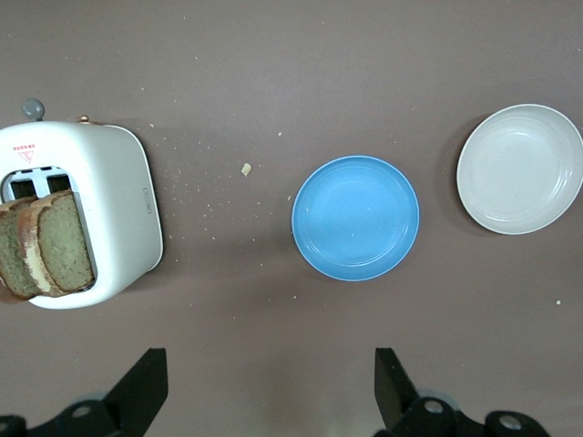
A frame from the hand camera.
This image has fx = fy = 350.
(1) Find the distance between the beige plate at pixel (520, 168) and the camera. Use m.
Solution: 0.538 m.
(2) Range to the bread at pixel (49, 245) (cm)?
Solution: 35.6 cm.
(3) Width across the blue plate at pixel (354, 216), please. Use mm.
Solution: 200 mm.
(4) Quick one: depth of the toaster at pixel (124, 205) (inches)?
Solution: 17.6 in.
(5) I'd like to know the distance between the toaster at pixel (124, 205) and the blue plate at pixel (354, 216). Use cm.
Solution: 33.4 cm.
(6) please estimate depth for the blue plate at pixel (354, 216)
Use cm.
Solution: 56.5 cm.
